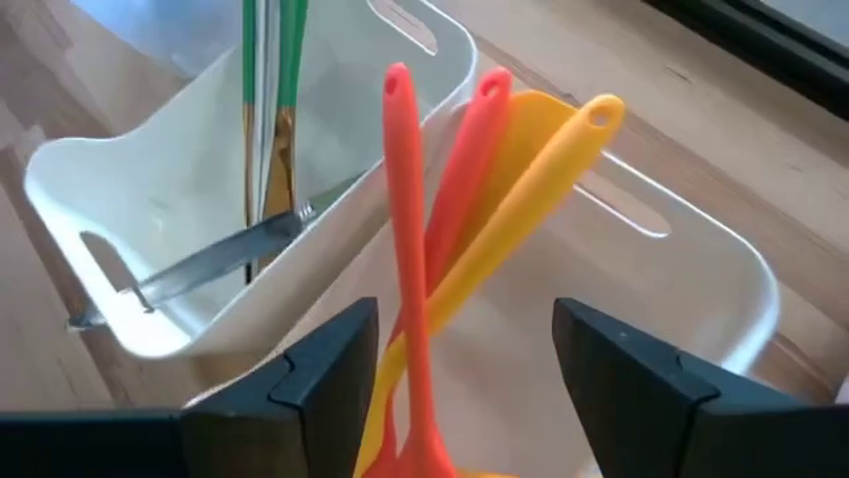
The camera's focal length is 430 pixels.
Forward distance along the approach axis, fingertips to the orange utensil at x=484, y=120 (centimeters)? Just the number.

7.6

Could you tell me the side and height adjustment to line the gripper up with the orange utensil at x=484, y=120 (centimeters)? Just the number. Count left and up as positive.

[-1.0, 4.0]

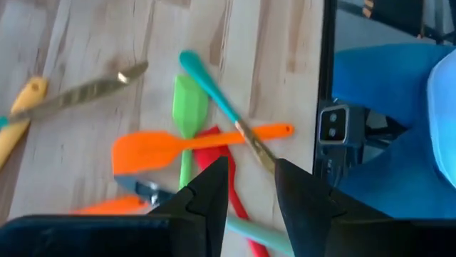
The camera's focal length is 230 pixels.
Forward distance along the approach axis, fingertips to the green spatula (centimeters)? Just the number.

15.7

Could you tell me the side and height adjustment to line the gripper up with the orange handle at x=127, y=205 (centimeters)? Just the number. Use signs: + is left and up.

[11.4, -9.5]

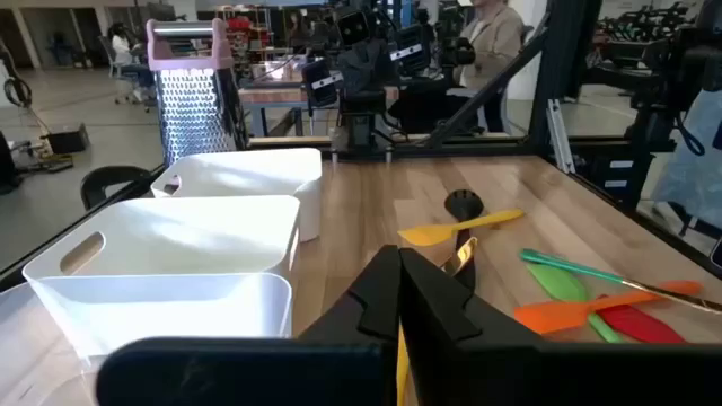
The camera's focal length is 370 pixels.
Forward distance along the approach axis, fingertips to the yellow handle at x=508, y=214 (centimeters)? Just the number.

36.5

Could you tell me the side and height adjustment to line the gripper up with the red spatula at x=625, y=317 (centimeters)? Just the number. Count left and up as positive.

[-21.3, -13.9]

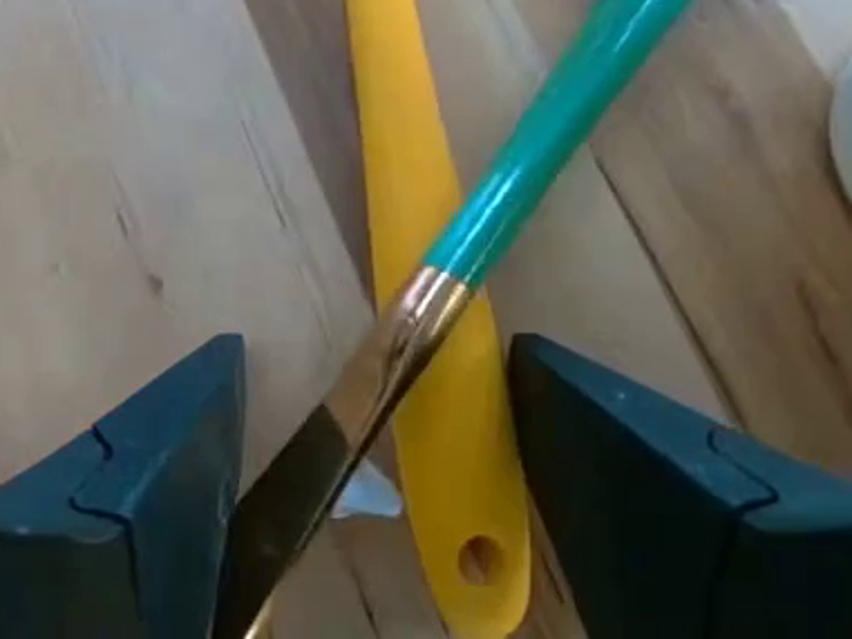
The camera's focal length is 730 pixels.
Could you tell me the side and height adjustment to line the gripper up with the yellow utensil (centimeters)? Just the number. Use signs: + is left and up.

[-0.7, -0.2]

